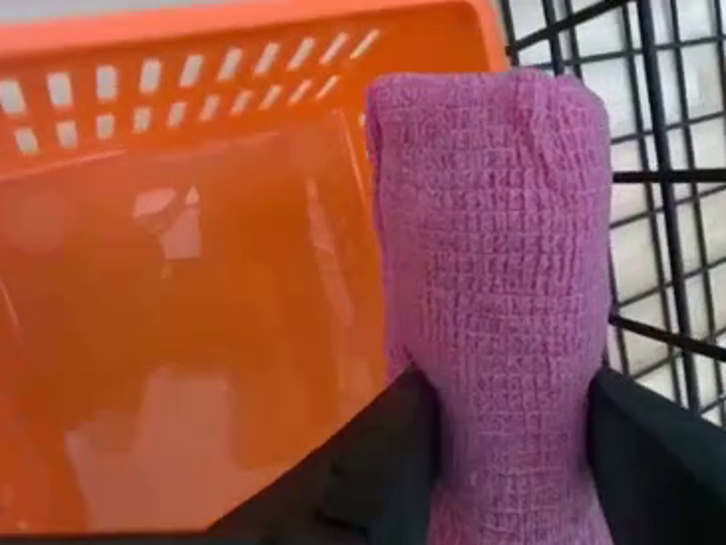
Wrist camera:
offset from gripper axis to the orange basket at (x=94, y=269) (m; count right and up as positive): -0.09, 0.01
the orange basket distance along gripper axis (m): 0.04
